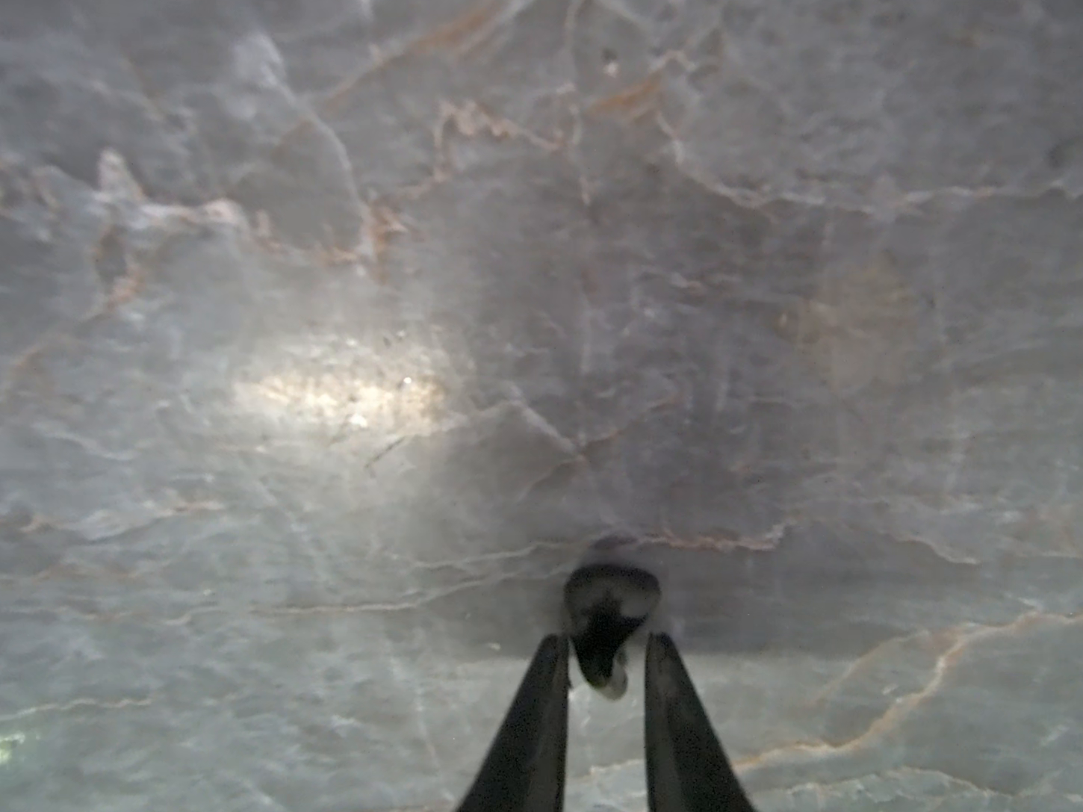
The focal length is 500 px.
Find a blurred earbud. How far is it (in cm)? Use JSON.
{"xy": [610, 592], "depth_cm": 9.1}
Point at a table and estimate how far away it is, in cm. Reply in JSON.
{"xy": [269, 255], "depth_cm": 7.0}
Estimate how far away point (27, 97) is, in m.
0.062
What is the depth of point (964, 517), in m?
0.091
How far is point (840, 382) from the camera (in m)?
0.080
